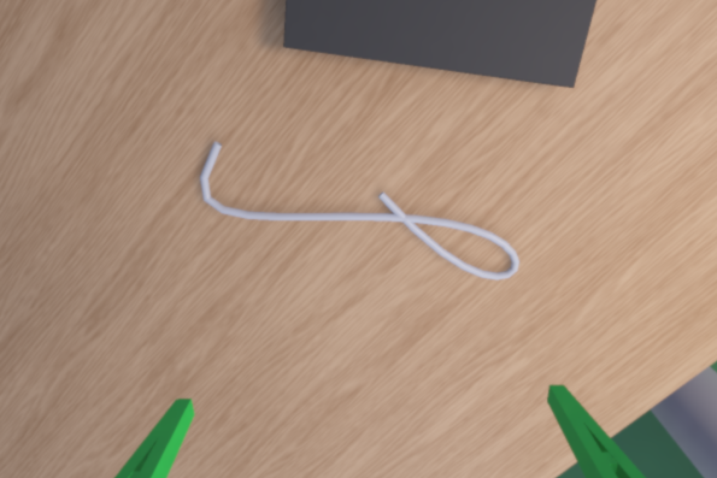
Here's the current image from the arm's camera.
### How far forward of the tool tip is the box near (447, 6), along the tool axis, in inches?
Still 7.9 inches.

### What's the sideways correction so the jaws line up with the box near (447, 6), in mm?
Approximately 50 millimeters right.

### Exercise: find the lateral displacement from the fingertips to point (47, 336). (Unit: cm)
I'd say 26.4 centimeters left.

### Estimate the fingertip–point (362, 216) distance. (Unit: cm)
Point (362, 216) is 21.4 centimeters away.

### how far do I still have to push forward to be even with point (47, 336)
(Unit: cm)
Roughly 22.3 centimeters ahead of the tips.

